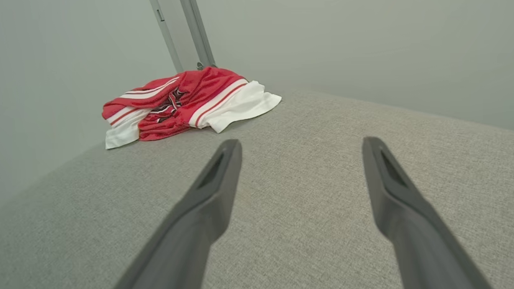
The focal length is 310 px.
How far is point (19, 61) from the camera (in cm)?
61.9
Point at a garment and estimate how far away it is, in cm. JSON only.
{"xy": [201, 98], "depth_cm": 44.7}
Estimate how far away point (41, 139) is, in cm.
67.1
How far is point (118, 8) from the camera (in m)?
0.779
